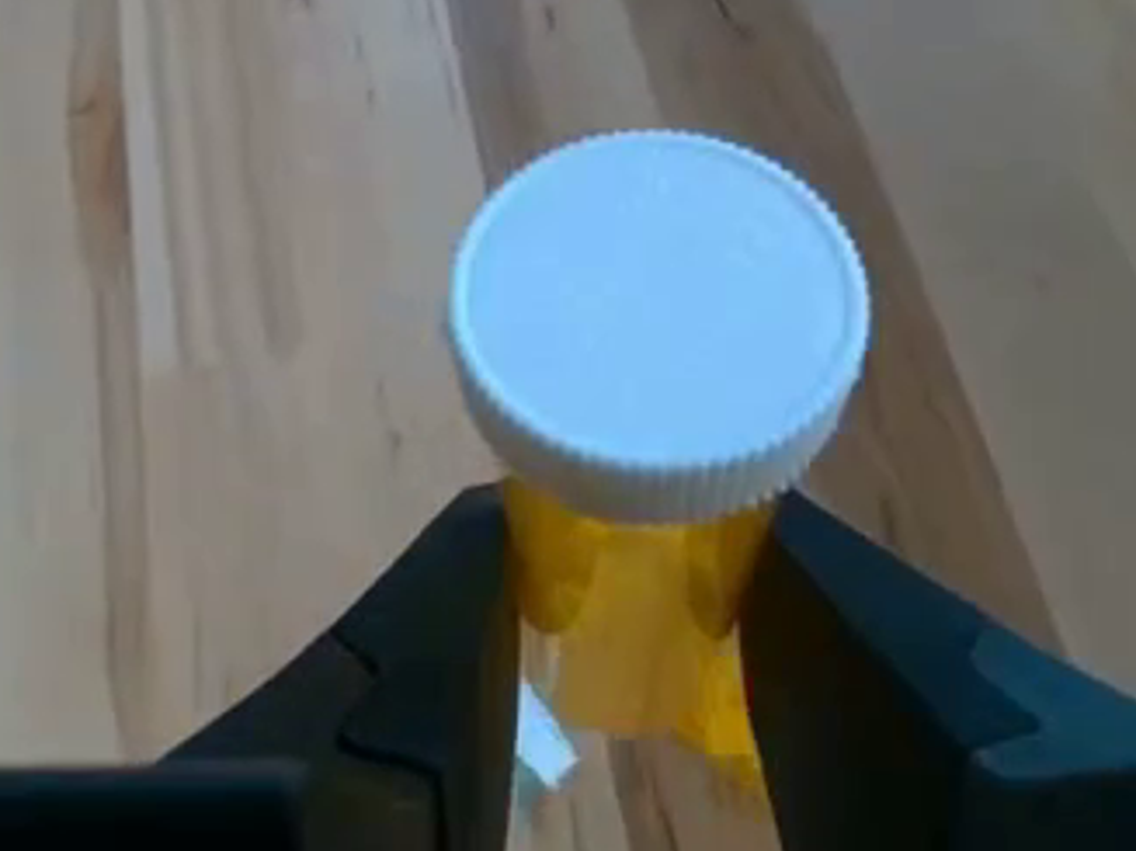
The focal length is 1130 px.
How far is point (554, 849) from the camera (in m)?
0.206
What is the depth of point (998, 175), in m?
0.247
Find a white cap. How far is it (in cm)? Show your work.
Location: (661, 307)
Opposite edges: (449, 328), (870, 328)
Size in pixels = 870 - 449 = 421 px
True size ≈ 2.5 cm
Depth = focal length · true size / size in pixels = 1130 · 2.5 / 421 = 6.7 cm
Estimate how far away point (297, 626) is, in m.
0.229
